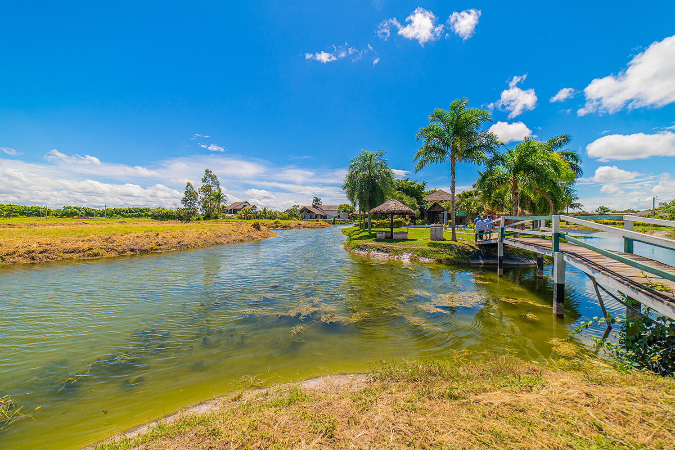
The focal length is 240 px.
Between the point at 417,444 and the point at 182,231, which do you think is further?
the point at 182,231

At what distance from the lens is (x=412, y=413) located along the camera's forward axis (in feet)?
9.98

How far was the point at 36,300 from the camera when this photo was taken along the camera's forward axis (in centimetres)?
945

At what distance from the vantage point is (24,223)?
3503 cm

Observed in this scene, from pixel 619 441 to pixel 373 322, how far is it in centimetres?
574

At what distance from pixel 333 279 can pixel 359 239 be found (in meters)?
14.2

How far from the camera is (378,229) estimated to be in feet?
85.1

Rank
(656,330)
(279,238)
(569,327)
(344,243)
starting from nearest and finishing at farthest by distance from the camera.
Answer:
(656,330), (569,327), (344,243), (279,238)

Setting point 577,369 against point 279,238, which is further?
point 279,238

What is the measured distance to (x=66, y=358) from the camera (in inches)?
224

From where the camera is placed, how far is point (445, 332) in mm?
7051

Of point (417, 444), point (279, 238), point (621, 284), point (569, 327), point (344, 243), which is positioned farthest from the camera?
point (279, 238)

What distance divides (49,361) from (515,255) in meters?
21.2

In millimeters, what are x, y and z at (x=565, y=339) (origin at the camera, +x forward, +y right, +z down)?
(6426, 6053, 3035)

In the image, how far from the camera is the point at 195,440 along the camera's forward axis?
9.12ft

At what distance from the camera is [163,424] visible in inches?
131

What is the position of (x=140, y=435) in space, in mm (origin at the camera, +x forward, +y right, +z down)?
(3146, -2555, 2730)

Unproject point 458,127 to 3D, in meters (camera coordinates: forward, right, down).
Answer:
(19.66, 9.80, -7.94)

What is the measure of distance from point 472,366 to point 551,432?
247 cm

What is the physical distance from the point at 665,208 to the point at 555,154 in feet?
38.6

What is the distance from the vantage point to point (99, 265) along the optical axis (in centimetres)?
1642

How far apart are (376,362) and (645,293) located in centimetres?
545

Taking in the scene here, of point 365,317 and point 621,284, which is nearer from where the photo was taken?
point 621,284
